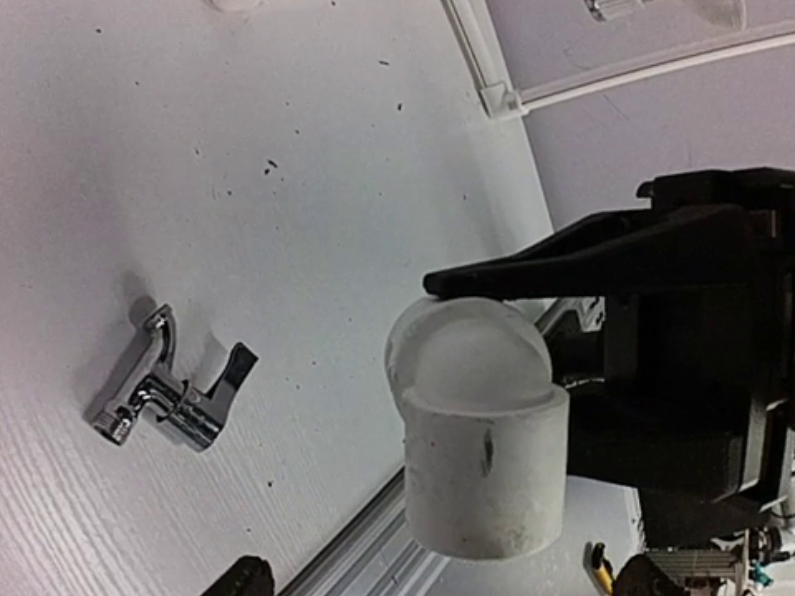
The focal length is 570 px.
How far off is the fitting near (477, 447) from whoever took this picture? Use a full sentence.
The z-distance from the camera to the fitting near (477, 447) is 99 millimetres.
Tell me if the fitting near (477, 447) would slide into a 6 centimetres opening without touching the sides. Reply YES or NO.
YES
